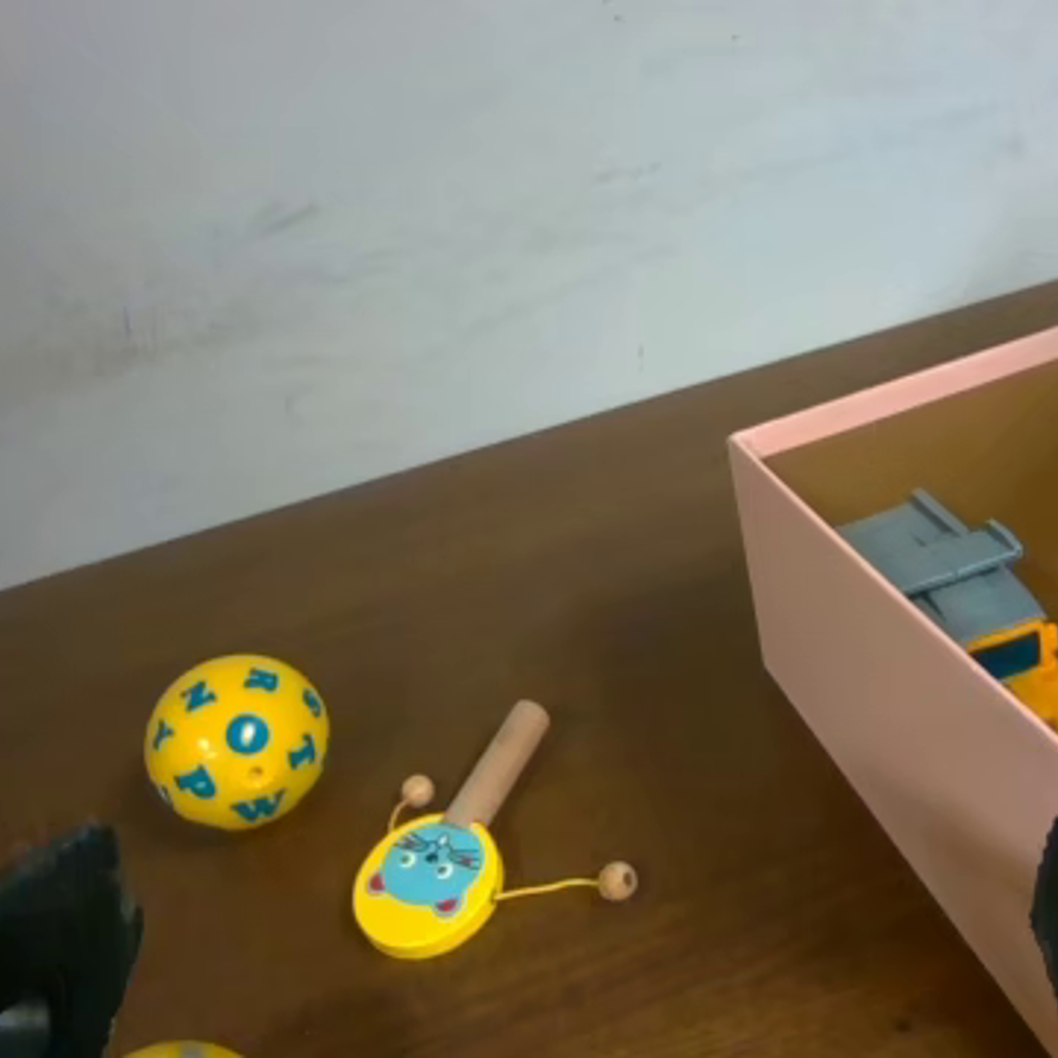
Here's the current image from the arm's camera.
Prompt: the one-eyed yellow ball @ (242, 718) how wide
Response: From the image, the width of the one-eyed yellow ball @ (242, 718) is estimated at 6.2 centimetres.

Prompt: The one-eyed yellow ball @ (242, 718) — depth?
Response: From the lens, the one-eyed yellow ball @ (242, 718) is about 33.1 centimetres away.

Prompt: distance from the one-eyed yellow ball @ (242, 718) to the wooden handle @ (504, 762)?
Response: The direct distance between the one-eyed yellow ball @ (242, 718) and the wooden handle @ (504, 762) works out to 9.3 centimetres.

